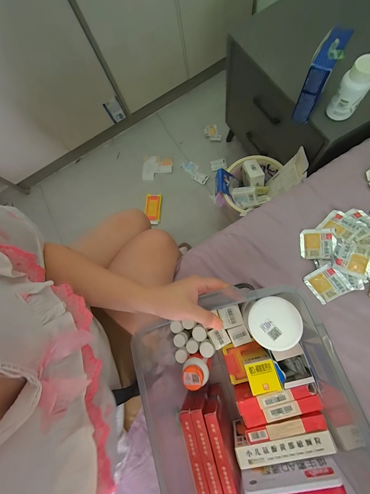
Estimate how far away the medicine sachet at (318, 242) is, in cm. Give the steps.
Edges: (299, 244), (336, 244)
True size ≈ 8.2 cm
Apparent size = 336 - 299 = 37 px
Focal length ≈ 200 px
Depth = focal length × true size / apparent size = 200 × 8.2 / 37 = 44.3 cm
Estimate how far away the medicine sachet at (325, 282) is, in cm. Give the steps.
Edges: (317, 268), (337, 298)
True size ≈ 7.5 cm
Apparent size = √((337 - 317)² + (298 - 268)²) = 36 px
Depth = focal length × true size / apparent size = 200 × 7.5 / 36 = 41.7 cm
